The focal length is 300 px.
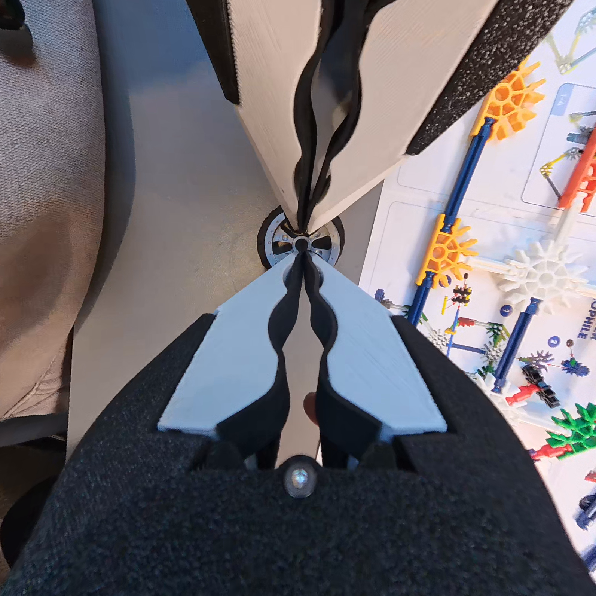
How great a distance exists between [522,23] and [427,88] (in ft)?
0.07

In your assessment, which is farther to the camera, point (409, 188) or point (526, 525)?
point (409, 188)

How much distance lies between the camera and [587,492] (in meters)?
0.19

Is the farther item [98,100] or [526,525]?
[98,100]

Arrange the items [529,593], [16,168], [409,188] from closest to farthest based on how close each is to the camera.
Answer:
[529,593], [16,168], [409,188]

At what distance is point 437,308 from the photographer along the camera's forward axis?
16.6cm

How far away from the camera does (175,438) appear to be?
0.208 feet

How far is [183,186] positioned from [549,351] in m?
0.22

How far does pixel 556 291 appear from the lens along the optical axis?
14.8 centimetres

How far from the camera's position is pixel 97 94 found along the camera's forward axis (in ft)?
0.43

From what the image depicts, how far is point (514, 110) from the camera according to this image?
0.13 metres

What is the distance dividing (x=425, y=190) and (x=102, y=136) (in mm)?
157

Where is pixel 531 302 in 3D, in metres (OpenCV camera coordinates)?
(0.118, 0.002, 0.151)

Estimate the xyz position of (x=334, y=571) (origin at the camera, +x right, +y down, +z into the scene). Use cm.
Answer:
(0.5, 3.8, 4.3)

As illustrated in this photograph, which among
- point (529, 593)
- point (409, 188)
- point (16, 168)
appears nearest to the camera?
point (529, 593)

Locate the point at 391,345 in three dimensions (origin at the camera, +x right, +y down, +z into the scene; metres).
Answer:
(0.026, 0.013, 0.084)

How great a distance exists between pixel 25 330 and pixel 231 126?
0.15 m

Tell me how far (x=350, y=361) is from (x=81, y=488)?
0.197 feet

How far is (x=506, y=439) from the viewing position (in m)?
0.06

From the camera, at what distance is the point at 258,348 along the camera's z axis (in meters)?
0.08

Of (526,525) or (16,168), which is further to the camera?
(16,168)

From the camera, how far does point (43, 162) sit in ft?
0.39

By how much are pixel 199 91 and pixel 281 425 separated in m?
0.15
